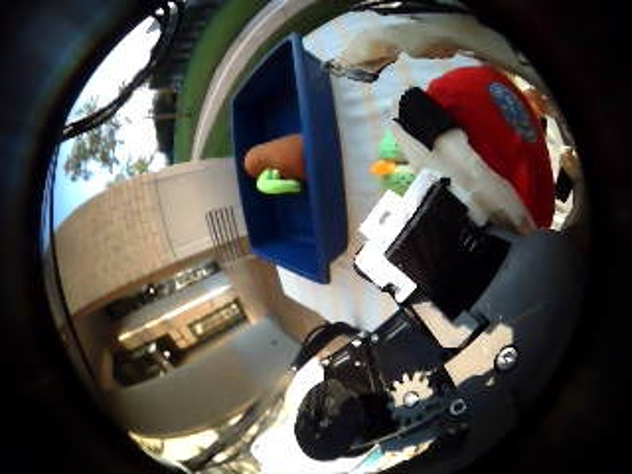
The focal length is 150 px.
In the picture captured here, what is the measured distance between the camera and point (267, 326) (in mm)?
3617

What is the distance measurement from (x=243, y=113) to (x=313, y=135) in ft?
0.91

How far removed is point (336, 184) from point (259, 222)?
0.22 m

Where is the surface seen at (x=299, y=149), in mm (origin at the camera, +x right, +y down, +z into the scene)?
(-21, -113, 184)

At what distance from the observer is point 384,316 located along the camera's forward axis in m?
0.26

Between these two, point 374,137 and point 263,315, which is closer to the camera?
point 374,137

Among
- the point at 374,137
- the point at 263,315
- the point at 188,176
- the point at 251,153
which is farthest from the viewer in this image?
the point at 263,315

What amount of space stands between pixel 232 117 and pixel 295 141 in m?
0.23

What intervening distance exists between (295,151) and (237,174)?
0.19 metres

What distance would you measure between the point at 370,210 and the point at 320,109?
16.8 cm

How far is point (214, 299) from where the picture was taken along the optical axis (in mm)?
4464

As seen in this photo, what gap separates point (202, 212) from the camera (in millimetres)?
1095

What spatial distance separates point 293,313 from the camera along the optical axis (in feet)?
8.06

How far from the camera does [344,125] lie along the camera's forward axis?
20.7cm

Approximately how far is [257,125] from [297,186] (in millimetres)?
253

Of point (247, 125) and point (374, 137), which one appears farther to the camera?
point (247, 125)

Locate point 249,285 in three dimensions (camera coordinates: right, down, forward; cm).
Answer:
(-179.0, 143.5, 376.6)

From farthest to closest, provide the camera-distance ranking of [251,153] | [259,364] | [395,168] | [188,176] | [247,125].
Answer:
1. [259,364]
2. [188,176]
3. [247,125]
4. [251,153]
5. [395,168]

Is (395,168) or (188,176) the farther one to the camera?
(188,176)

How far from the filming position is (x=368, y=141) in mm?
193

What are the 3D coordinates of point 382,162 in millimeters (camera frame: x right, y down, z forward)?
(65, -68, 129)

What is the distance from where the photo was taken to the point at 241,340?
3.26 m

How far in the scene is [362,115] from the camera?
18.3 centimetres
